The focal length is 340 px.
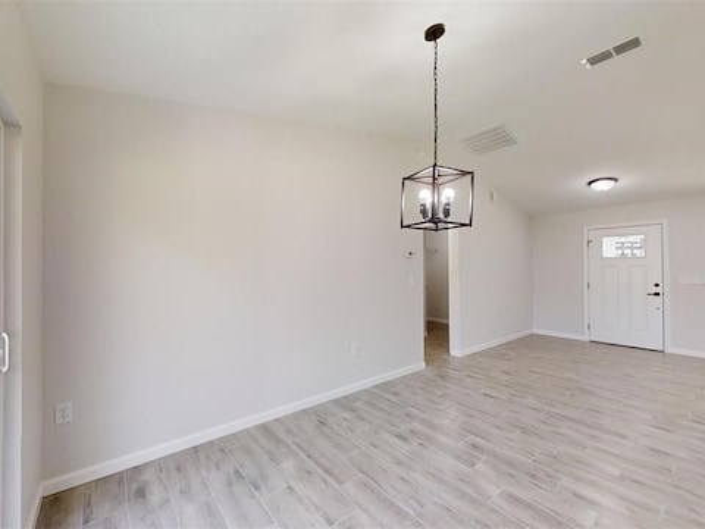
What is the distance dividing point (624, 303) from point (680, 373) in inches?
61.0

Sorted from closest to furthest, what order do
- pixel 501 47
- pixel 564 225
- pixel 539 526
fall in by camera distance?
pixel 539 526
pixel 501 47
pixel 564 225

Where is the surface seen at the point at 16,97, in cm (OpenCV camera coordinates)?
(-151, -75, 140)

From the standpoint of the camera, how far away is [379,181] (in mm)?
3713

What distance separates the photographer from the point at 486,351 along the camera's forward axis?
5.15 meters

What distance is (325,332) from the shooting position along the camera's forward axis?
324 cm

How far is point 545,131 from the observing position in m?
3.66

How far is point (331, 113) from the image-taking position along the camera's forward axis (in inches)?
117

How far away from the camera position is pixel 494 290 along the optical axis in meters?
5.57

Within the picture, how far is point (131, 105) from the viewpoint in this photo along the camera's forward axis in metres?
2.18

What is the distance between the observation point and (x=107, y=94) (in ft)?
6.88

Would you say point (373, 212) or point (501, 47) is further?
point (373, 212)

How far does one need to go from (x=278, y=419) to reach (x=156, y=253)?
5.50 ft

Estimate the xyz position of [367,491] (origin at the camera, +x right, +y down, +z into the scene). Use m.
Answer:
(0.08, 1.34, 2.01)

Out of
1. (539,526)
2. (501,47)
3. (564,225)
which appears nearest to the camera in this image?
(539,526)

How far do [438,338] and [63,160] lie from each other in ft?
18.7

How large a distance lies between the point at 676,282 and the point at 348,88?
558 cm

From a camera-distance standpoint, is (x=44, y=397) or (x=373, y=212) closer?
(x=44, y=397)

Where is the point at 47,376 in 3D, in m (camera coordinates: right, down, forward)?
(-1.84, 0.67, 1.90)

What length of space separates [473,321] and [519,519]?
11.3 ft

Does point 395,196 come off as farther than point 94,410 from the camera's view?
Yes

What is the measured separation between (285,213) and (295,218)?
11 centimetres

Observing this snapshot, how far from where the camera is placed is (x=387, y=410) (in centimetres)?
309
